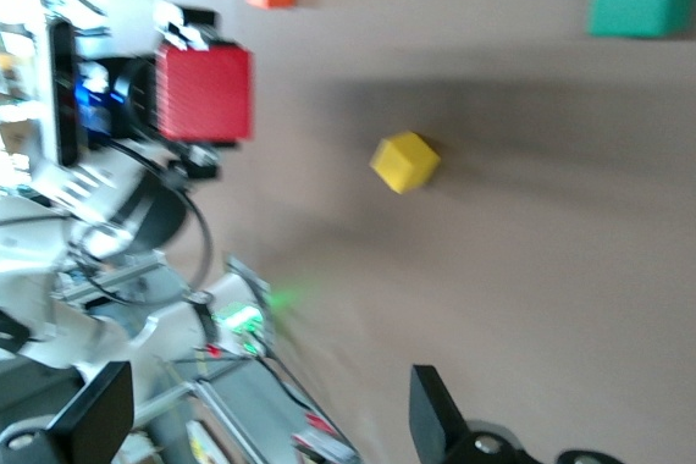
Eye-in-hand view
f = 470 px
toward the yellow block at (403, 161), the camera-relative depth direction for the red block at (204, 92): farther
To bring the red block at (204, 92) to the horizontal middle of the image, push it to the right.
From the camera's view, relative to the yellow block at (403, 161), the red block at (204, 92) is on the left.
